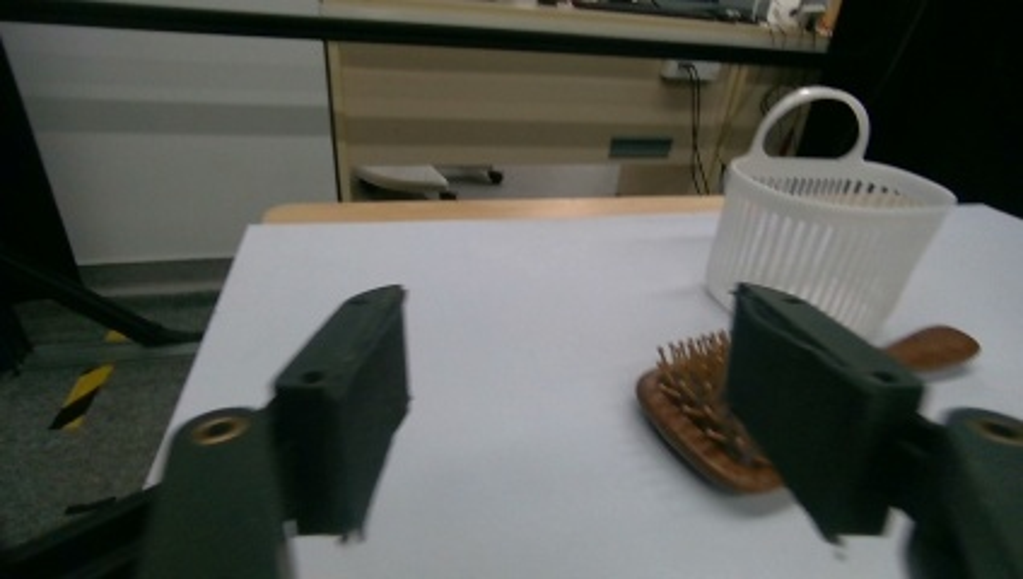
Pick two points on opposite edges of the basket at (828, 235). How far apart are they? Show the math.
True span ≈ 12.9 cm
Opposite edges: (730, 168), (911, 274)
Apparent span = √((911 - 730)² + (274 - 168)²) = 210 px
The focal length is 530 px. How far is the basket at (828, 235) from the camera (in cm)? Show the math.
Depth = focal length × true span / apparent span = 530 × 12.9 / 210 = 32.6 cm
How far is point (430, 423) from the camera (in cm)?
25.2
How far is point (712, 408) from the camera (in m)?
0.247
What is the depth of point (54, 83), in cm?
113.1
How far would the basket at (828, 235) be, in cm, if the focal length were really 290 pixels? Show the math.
Depth = focal length × true span / apparent span = 290 × 12.9 / 210 = 17.8 cm
